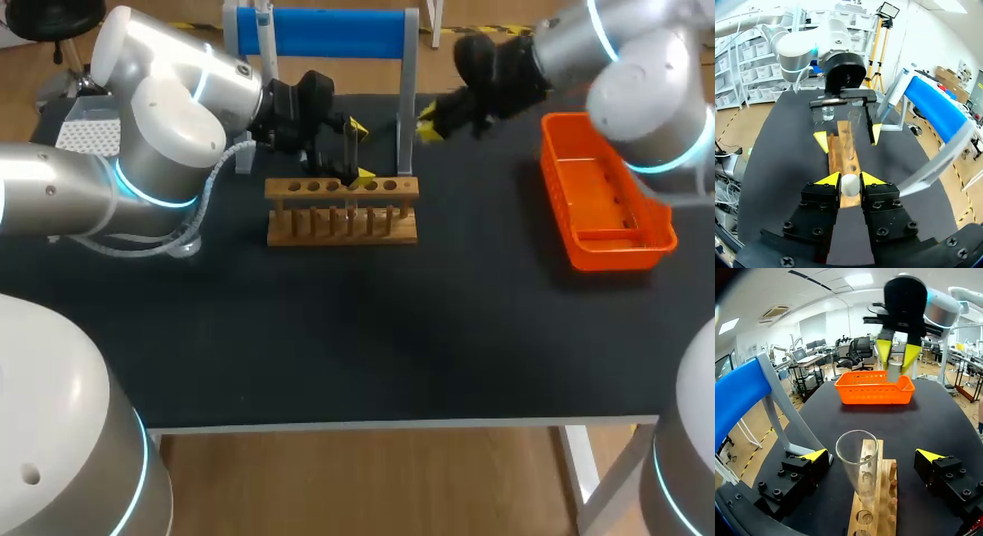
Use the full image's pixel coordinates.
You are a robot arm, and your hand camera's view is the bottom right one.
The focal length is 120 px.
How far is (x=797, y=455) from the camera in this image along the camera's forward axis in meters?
0.292

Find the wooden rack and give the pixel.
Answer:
(873, 503)

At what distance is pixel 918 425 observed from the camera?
1.019 feet

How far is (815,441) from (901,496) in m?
0.212

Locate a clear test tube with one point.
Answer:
(856,463)

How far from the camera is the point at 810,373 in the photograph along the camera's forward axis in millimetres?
2838

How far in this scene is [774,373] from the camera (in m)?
0.175

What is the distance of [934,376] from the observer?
209.1 cm

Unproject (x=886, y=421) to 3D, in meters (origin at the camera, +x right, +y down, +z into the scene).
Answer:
(0.117, 0.061, 0.354)

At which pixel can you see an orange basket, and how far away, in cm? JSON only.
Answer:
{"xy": [873, 388], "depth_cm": 39.5}

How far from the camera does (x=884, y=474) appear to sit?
20.2cm

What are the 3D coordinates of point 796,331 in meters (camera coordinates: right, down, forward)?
(-2.988, -3.749, 5.117)

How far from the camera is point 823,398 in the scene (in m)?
0.548

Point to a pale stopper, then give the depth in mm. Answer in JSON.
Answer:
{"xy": [894, 372], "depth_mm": 139}

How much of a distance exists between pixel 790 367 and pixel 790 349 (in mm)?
1430

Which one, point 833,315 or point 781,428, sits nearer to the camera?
point 781,428

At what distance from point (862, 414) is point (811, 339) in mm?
6253

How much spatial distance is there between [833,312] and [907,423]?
578.7 centimetres

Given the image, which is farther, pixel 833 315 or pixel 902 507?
pixel 833 315

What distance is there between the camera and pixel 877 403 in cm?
43.2

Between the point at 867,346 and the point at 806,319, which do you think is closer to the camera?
the point at 867,346
